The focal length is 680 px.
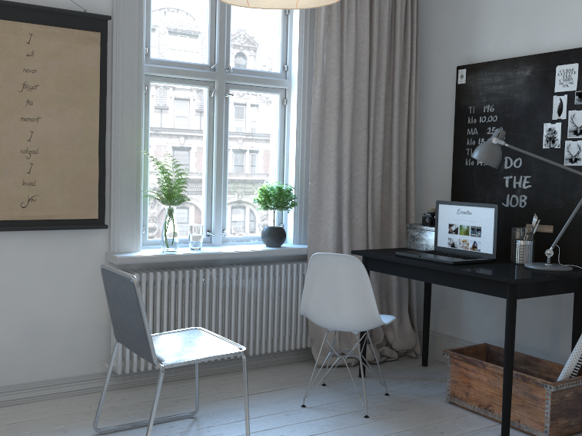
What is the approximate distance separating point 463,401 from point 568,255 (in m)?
0.96

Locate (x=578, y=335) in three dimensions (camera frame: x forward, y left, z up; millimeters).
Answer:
(3514, -1446, -590)

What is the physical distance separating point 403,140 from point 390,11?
83 cm

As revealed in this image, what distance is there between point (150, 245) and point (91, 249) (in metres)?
0.39

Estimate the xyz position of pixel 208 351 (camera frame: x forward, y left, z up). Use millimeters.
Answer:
(2853, 345, -562)

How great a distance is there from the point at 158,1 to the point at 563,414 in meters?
3.04

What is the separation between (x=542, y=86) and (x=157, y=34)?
7.17ft

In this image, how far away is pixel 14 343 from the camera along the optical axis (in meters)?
3.45

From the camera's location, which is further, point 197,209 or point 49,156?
point 197,209

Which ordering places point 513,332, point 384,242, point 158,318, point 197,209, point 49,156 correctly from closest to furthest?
point 513,332
point 49,156
point 158,318
point 197,209
point 384,242

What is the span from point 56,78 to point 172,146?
0.81 metres

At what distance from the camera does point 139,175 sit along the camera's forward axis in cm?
374

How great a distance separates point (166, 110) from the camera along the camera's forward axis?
13.0 feet

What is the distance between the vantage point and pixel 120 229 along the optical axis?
3697 millimetres

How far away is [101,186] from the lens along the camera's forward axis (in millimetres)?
3609

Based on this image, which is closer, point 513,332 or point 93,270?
point 513,332

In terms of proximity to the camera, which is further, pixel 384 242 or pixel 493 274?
pixel 384 242

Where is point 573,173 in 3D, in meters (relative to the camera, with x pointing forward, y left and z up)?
(3.68, -1.50, 0.24)

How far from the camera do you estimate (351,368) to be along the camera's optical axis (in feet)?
14.1

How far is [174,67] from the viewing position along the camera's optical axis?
3912mm

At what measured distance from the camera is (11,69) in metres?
3.30

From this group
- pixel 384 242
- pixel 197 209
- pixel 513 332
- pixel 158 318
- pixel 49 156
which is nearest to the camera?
pixel 513 332

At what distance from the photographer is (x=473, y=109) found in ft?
13.9
